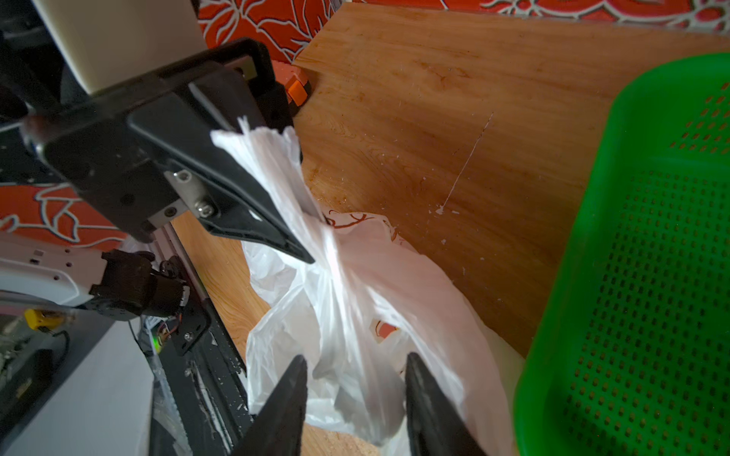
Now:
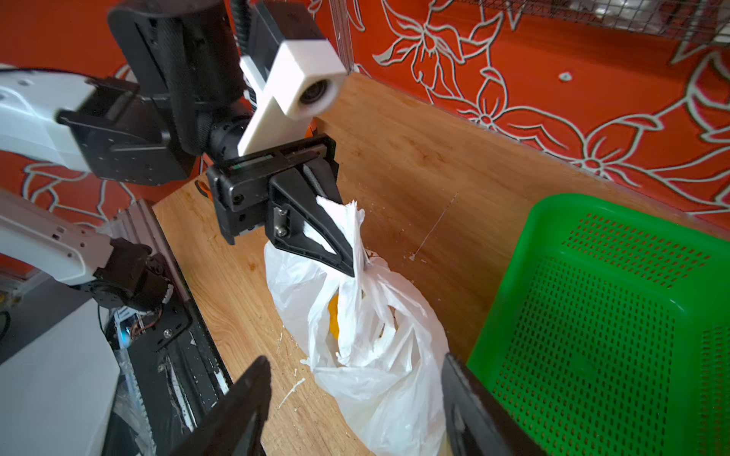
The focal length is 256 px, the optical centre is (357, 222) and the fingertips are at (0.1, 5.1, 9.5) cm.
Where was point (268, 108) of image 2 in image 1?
out of view
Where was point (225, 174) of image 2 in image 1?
[39, 127]
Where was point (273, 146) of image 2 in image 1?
[146, 70]
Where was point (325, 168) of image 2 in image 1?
[235, 83]
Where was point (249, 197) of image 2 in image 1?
[104, 161]
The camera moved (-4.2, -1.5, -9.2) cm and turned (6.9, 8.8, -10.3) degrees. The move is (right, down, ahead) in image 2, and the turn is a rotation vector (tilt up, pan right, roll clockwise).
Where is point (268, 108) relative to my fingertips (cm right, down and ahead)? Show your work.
In image 1: out of view, so can't triangulate
Depth by eye ≈ 15.4 cm
Right of the camera ≈ -5.4 cm
Down from the camera ≈ -6.4 cm
From the fingertips = (right, down, depth) - fingertips = (-5.4, -6.4, 15.4) - (0.1, 5.1, 9.5) = (-5.5, -11.5, 5.9) cm
Is that point where the fingertips would close? no
